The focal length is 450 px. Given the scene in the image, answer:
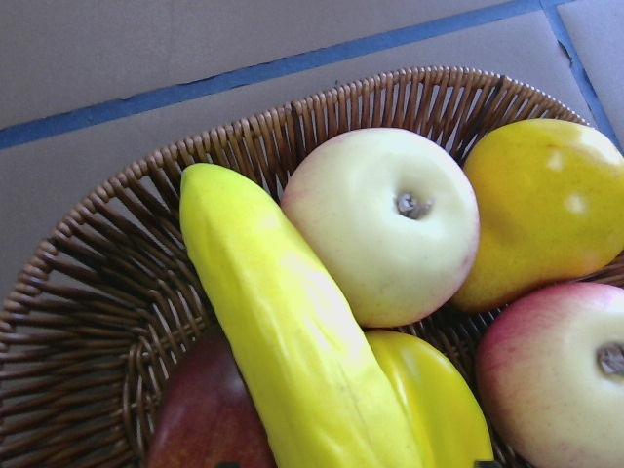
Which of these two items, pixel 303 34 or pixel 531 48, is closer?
pixel 303 34

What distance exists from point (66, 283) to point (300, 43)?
6.72 inches

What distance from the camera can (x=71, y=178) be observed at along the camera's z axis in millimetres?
214

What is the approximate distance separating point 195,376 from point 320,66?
17.6cm

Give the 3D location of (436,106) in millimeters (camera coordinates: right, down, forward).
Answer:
(61, -62, 223)

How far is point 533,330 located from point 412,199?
0.075 meters

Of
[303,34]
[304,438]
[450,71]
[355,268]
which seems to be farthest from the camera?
[303,34]

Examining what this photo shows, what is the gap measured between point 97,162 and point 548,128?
0.672 feet

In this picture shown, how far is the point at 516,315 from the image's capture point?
0.192 meters

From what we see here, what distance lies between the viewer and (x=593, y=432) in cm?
16.1

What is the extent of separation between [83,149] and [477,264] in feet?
0.628

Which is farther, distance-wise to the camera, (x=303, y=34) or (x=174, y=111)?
(x=303, y=34)

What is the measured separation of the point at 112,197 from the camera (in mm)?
174

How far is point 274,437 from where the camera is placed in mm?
126

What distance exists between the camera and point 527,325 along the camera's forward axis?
18.4 cm

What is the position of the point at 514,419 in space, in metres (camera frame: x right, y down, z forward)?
(0.080, 0.075, 0.180)

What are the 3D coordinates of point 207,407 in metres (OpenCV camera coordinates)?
(-0.036, 0.059, 0.153)

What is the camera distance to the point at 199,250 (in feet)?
0.492

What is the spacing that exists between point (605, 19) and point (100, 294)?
1.144ft

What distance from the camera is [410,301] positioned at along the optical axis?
16.3 cm

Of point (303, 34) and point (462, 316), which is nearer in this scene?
point (462, 316)

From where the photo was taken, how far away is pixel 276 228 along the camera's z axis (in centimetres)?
15.3

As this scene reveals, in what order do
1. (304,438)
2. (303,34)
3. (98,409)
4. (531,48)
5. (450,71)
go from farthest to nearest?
(531,48), (303,34), (450,71), (98,409), (304,438)
